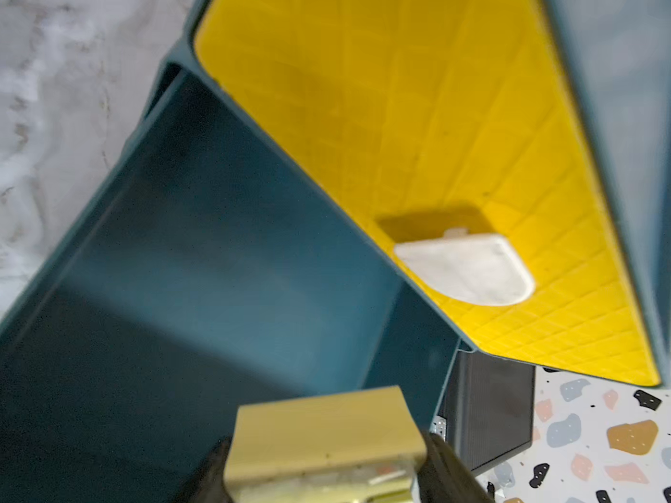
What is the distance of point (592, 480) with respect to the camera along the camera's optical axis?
466 millimetres

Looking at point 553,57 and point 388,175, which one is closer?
point 553,57

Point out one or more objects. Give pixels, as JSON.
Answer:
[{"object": "pale yellow binder clip", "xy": [324, 427]}]

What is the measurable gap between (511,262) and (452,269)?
16 mm

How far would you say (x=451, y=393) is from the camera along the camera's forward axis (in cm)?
32.8

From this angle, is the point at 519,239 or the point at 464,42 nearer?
the point at 464,42

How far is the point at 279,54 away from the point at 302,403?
3.09 inches

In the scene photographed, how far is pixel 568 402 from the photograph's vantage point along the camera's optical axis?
1.682ft

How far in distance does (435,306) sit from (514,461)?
563 millimetres

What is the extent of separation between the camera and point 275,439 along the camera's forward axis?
0.075m

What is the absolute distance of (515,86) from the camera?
56 mm

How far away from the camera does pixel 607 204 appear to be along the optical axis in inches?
2.63

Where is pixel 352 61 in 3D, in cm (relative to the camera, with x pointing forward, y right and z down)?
(6.5, 0.3, -3.5)

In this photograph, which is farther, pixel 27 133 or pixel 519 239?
pixel 27 133

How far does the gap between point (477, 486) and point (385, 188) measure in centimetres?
7.0

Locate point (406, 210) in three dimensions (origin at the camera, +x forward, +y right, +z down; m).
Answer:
(0.094, 0.020, -0.011)

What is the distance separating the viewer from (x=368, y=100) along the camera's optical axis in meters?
0.071

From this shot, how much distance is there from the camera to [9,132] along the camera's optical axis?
0.169m
